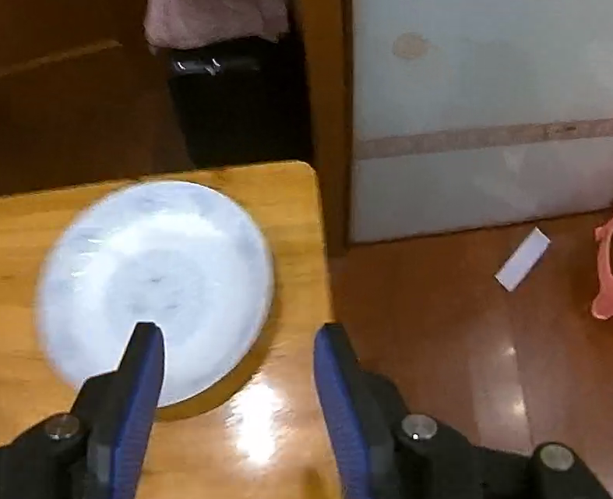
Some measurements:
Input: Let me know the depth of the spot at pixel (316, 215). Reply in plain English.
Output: It's about 37.8cm away.
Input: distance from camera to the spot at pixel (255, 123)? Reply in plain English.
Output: The depth is 99.7cm.
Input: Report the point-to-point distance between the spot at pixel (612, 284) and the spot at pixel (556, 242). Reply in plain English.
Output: ~20.5cm
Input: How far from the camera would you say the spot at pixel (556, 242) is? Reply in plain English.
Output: Roughly 108.7cm from the viewpoint.
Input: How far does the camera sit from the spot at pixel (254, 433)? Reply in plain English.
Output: The spot at pixel (254, 433) sits about 30.3cm away.
